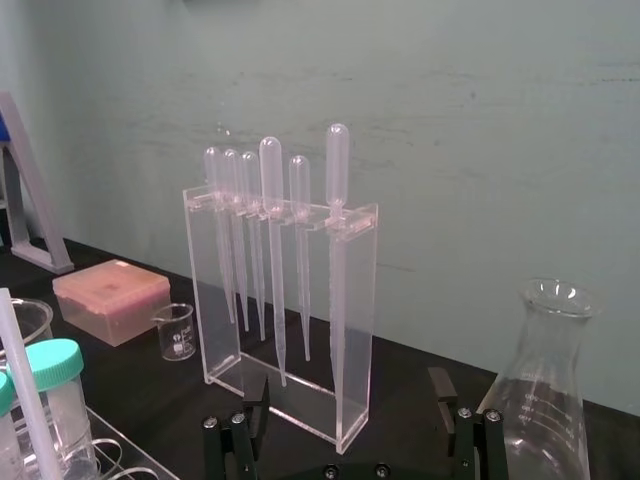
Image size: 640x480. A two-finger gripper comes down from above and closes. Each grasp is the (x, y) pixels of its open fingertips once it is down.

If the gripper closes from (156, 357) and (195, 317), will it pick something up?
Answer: Yes

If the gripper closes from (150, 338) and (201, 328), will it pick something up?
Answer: Yes

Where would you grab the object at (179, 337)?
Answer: [[145, 342], [205, 329]]

